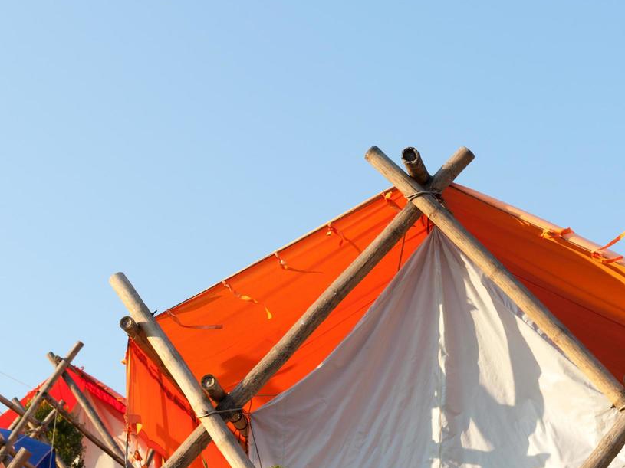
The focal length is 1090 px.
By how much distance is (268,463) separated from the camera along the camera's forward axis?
946cm

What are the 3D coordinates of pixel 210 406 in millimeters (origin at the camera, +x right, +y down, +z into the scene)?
(-802, 1357, 8647)

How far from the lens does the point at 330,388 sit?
31.9ft

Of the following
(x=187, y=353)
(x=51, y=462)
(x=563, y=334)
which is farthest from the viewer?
(x=51, y=462)

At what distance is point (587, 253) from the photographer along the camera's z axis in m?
9.17

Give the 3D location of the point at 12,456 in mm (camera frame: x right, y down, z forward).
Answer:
(-4580, 3409, 16825)

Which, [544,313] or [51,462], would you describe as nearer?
[544,313]

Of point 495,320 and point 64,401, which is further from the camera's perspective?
point 64,401

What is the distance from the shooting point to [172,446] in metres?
10.2

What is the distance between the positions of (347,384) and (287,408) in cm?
56

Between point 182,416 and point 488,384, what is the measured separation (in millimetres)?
2878

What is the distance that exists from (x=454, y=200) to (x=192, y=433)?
2979 millimetres

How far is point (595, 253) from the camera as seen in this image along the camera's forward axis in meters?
9.09

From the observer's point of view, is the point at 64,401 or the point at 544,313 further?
the point at 64,401

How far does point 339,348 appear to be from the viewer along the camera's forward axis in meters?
9.73

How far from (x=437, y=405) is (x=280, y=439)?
140 cm

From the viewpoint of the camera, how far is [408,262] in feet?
32.1

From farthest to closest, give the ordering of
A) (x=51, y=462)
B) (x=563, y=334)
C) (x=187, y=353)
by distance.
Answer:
1. (x=51, y=462)
2. (x=187, y=353)
3. (x=563, y=334)

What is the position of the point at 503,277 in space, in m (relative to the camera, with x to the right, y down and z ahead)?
(1.52, 0.35, 8.70)

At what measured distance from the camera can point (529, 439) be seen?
908cm

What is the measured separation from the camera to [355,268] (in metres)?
9.12

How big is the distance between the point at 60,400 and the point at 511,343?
14712 millimetres

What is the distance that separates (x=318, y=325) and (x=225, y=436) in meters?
1.23
